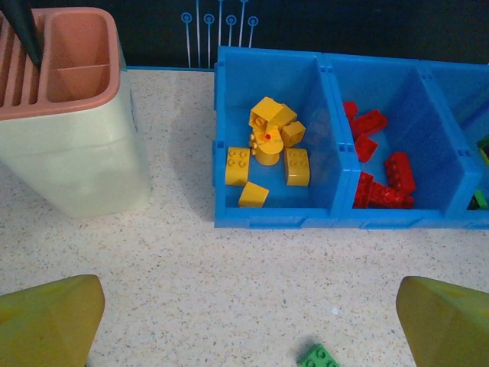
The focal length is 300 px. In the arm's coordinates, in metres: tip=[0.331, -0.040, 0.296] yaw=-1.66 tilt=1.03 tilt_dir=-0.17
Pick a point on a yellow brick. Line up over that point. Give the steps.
Yellow brick: pixel (238, 156)
Where the gripper would land: (217, 343)
Error right in the image: about 0.017 m
Error up in the image: about 0.240 m
Image right, in the arm's axes = (cos(yaw), sin(yaw)) = (cos(-1.66), sin(-1.66)) = (-0.089, -0.996)
Image up, in the arm's axes = (-sin(yaw), cos(yaw)) = (0.996, -0.089)
Move = error right * image right + error up * image up = 0.017 * (-0.089, -0.996) + 0.240 * (0.996, -0.089) = (0.238, -0.038) m
Goal = tip + move = (0.331, -0.040) + (0.238, -0.038) = (0.569, -0.078) m
Distance to move = sqrt(0.238^2 + (-0.038)^2) = 0.241 m
Lined up before the move (within 0.02 m)? 0.241 >= 0.02, so no
